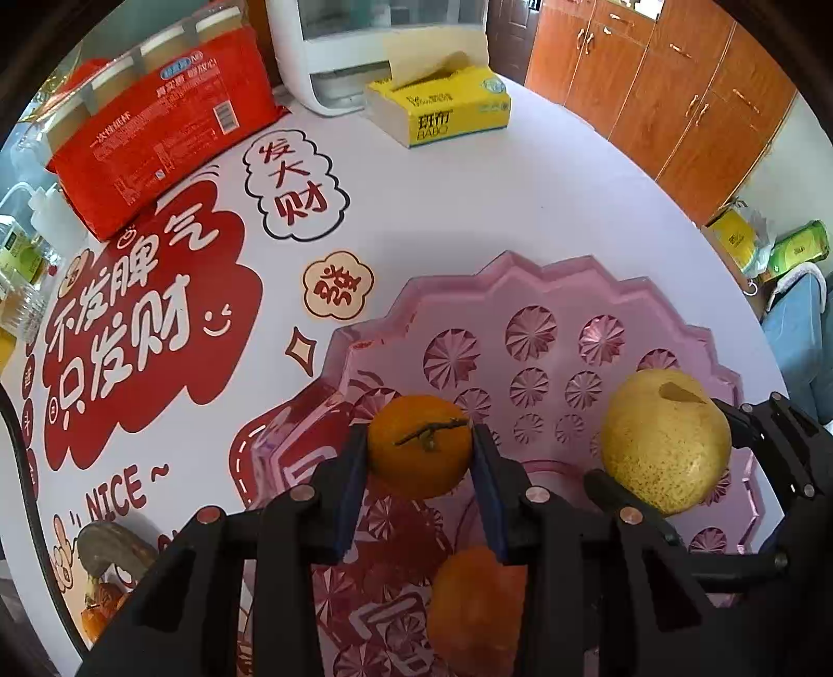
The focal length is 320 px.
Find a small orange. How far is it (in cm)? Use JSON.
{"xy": [417, 456], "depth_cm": 9.7}
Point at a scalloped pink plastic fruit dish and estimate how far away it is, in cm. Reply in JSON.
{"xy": [527, 346], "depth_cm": 15.4}
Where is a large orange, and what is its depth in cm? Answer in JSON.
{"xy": [475, 610], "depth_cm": 9.2}
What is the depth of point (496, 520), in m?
0.07
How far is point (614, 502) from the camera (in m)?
0.09
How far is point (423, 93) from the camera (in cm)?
23.6
